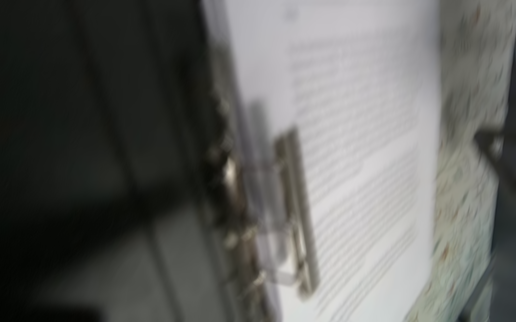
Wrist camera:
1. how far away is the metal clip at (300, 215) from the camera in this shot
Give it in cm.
Roughly 13.5 cm.
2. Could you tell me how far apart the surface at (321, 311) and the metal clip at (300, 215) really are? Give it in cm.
It comes to 7.7 cm.
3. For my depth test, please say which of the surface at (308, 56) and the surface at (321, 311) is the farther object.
the surface at (321, 311)
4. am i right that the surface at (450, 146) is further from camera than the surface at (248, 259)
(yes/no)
Yes
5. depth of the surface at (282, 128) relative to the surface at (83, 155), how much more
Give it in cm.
It's 5.0 cm farther away.
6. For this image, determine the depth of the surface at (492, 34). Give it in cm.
Around 37.0 cm.
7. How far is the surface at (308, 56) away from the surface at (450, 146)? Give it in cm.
Roughly 25.1 cm.
